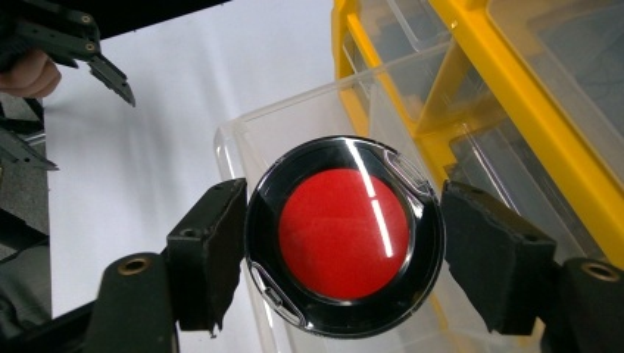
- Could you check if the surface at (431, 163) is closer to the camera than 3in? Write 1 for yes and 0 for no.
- 0
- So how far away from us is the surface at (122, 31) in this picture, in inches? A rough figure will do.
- It's 18in away.
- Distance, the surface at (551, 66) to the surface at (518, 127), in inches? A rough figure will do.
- 1in or so.
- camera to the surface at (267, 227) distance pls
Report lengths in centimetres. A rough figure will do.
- Estimated at 10cm.
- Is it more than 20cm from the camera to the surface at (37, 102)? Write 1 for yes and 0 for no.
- 1
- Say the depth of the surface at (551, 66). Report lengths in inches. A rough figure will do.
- About 4in from the camera.
